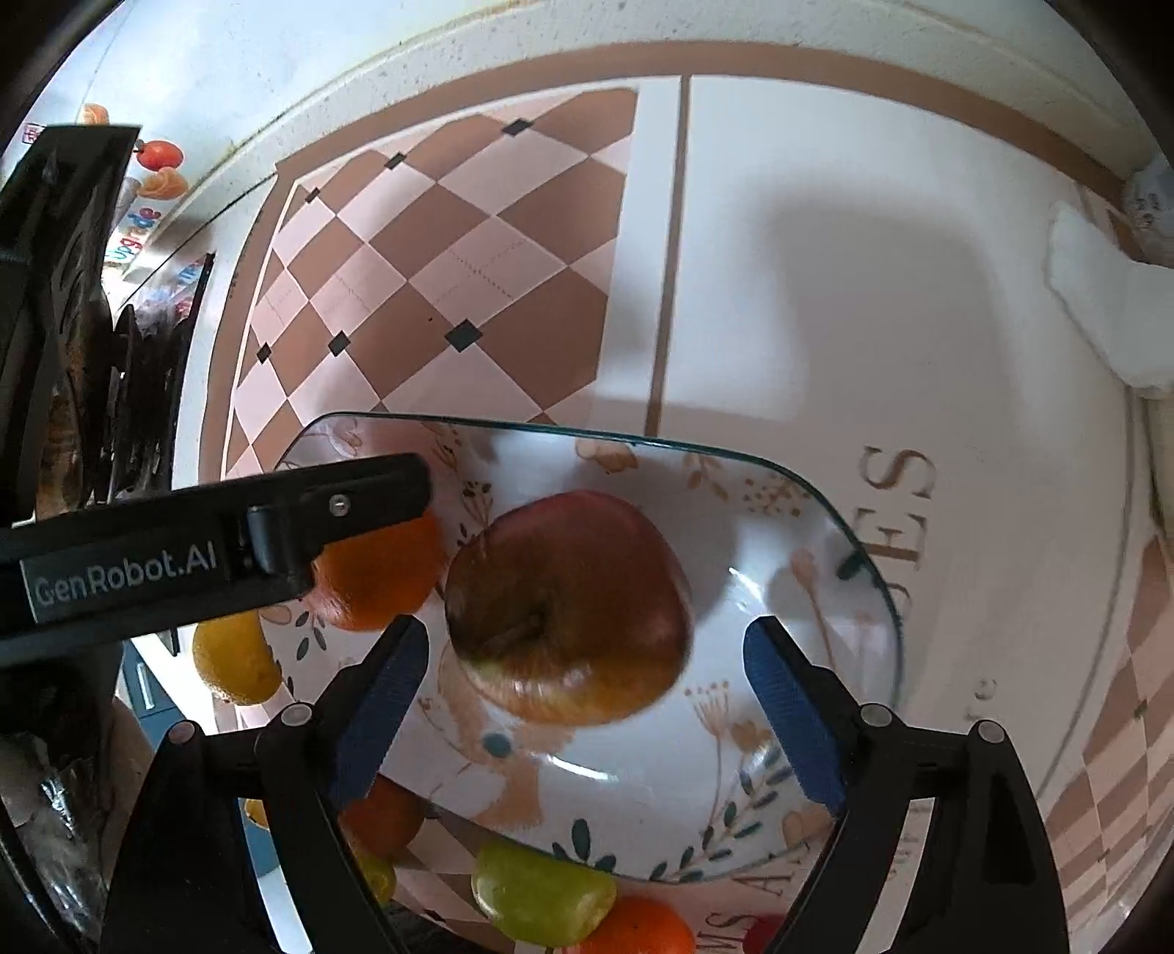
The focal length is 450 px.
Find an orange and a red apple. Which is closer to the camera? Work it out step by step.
Orange: pixel (381, 574), depth ≈ 13.4 cm
Red apple: pixel (569, 610), depth ≈ 9.4 cm
Depths: 9.4 < 13.4
Closer: red apple
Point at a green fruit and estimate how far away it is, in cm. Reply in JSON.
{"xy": [515, 886], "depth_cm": 12.6}
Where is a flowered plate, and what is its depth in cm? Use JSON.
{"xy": [687, 789], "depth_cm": 13.9}
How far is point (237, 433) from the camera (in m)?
0.237
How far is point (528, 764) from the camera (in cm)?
15.8
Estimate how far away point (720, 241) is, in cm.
14.1
